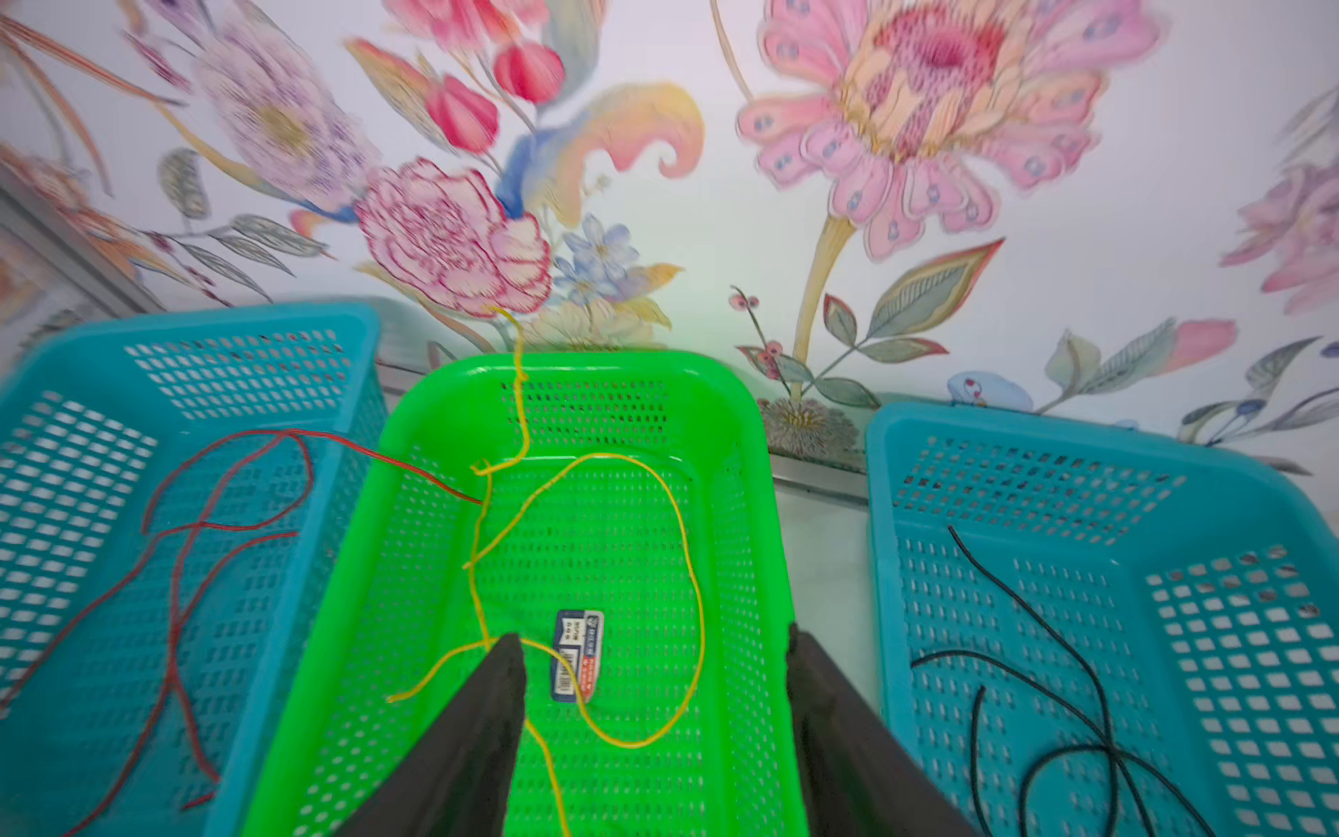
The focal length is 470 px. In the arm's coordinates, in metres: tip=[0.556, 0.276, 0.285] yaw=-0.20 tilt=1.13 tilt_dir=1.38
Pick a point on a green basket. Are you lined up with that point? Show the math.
Green basket: at (593, 553)
Spot straight below the gripper: (658, 755)
Error right in the picture ≈ -0.052 m
Error up in the picture ≈ 0.120 m
Picture right, in the arm's axes = (cos(yaw), sin(yaw)) = (cos(-0.20), sin(-0.20)) = (0.980, -0.199)
Picture up, in the arm's axes = (-sin(yaw), cos(yaw)) = (0.199, 0.980)
Move = error right · picture right + error up · picture up = -0.052 · (0.980, -0.199) + 0.120 · (0.199, 0.980) = (-0.027, 0.128) m
Target = tip + move = (0.556, 0.276) + (-0.027, 0.128) = (0.529, 0.404) m
Distance to move = √((-0.027)² + 0.128²) = 0.131 m
Lined up (within 0.02 m)? 0.131 ≥ 0.02, so no
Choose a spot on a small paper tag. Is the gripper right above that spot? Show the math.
Small paper tag: at (579, 632)
Spot straight below the gripper: (658, 755)
Error right in the picture ≈ -0.057 m
Error up in the picture ≈ 0.066 m
Picture right, in the arm's axes = (cos(yaw), sin(yaw)) = (cos(-0.20), sin(-0.20)) = (0.980, -0.199)
Picture up, in the arm's axes = (-sin(yaw), cos(yaw)) = (0.199, 0.980)
Move = error right · picture right + error up · picture up = -0.057 · (0.980, -0.199) + 0.066 · (0.199, 0.980) = (-0.043, 0.076) m
Target = tip + move = (0.556, 0.276) + (-0.043, 0.076) = (0.513, 0.352) m
Distance to move = √((-0.043)² + 0.076²) = 0.087 m
Lined up (within 0.02 m)? 0.087 ≥ 0.02, so no
